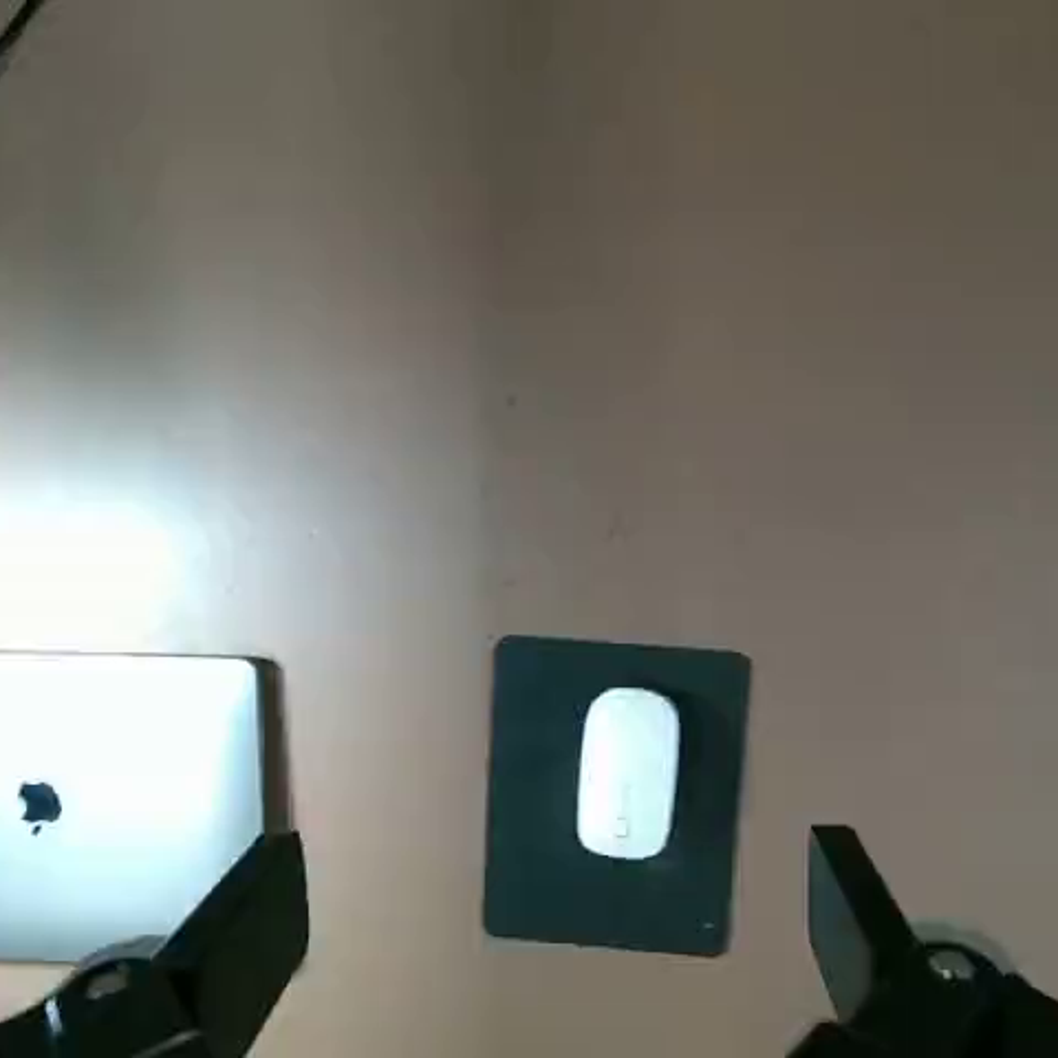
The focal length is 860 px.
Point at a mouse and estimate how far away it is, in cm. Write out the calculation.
Position in the image: (631, 750)
Opposite edges: (622, 858), (635, 689)
Span in pixels = √((635 − 622)² + (858 − 689)²) = 169 px
Physical span ≈ 11.1 cm
Depth = focal length × physical span / span in pixels = 860 × 11.1 / 169 = 56.5 cm
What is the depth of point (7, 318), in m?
0.541
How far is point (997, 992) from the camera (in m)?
0.091
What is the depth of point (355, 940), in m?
0.578
